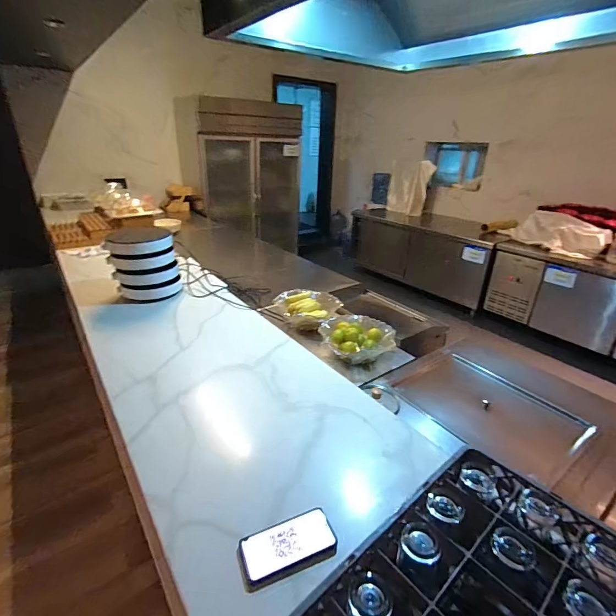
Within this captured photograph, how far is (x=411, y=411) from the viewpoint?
3.746ft

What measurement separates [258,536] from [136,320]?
110.4 cm

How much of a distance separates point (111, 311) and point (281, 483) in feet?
4.047

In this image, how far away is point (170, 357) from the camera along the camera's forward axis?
3.967 ft

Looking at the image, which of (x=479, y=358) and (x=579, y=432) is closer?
(x=579, y=432)

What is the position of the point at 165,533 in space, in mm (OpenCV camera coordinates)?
(-258, 409, 650)

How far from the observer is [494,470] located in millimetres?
662

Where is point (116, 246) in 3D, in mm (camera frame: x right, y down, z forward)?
(-833, -269, 1554)

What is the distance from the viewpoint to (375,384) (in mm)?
1217

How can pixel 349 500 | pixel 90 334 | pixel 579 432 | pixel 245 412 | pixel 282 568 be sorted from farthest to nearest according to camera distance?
pixel 90 334
pixel 579 432
pixel 245 412
pixel 349 500
pixel 282 568

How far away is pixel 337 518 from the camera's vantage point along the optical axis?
2.253ft

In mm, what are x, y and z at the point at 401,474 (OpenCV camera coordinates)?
(205, 364, 782)

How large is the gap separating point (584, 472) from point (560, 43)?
1.967m

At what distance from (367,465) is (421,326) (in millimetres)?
1054

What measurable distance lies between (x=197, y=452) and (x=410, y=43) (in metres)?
1.982

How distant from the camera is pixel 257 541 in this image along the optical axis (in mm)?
641

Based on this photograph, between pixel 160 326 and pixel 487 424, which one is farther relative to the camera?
pixel 160 326

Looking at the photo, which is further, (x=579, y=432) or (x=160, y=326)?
(x=160, y=326)

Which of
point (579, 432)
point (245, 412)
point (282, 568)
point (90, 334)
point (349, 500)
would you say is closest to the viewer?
point (282, 568)

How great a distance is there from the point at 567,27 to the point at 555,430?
6.272 feet

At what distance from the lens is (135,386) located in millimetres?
1041

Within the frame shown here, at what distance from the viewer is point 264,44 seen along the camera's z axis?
55.69 inches

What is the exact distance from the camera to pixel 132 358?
116.5cm
